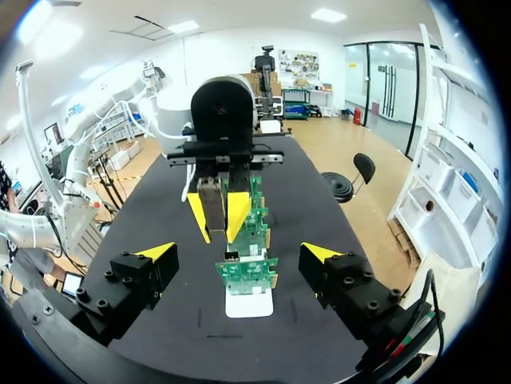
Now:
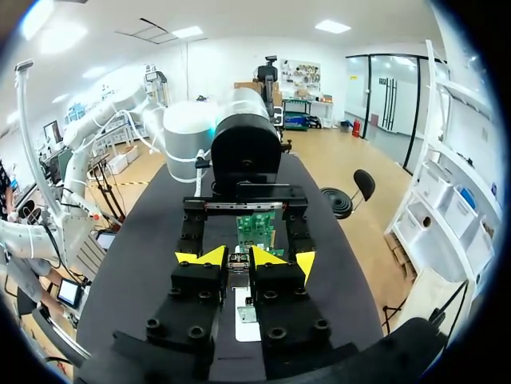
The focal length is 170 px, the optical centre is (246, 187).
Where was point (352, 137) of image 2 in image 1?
[353, 125]
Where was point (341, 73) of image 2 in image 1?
[340, 61]
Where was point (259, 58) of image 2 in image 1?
[256, 50]
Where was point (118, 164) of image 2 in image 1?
[120, 160]
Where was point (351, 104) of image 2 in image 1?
[351, 92]
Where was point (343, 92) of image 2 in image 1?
[343, 80]
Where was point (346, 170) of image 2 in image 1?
[347, 155]
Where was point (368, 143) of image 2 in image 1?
[369, 131]
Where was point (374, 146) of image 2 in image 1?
[376, 134]
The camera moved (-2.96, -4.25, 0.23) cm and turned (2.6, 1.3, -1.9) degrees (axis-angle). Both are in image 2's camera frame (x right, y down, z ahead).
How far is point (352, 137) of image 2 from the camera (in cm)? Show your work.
Match in image 1: (353, 125)
Lens distortion: too large to triangulate
Depth ~ 344.0 cm
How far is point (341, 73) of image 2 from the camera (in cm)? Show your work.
Match in image 1: (340, 61)
Lens distortion: too large to triangulate
Depth ~ 329.6 cm
